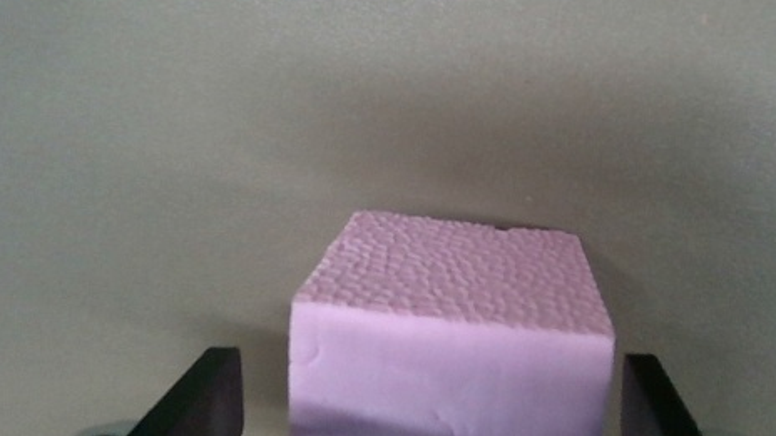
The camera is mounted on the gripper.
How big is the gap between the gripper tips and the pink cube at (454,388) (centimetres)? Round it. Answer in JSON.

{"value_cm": 5}

